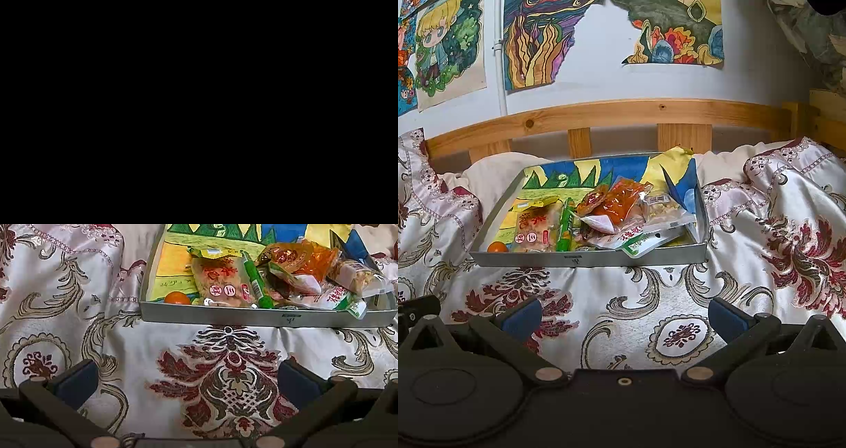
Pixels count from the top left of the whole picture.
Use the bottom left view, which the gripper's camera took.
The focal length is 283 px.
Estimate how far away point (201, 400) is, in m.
0.241
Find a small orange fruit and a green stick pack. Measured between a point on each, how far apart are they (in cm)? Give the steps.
Small orange fruit: at (177, 298), depth ≈ 34.4 cm
Green stick pack: at (256, 277), depth ≈ 37.7 cm
Offset across the image ≈ 11.0 cm
Depth offset = 37.7 - 34.4 = 3.3 cm
Distance = sqrt(offset across the image^2 + depth offset^2) = sqrt(11.0^2 + 3.3^2) = 11.5 cm
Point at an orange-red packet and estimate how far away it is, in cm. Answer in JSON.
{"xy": [303, 258], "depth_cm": 36.3}
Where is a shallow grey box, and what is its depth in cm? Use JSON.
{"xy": [262, 316], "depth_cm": 32.8}
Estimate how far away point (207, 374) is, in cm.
26.7
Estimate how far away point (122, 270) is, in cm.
42.0
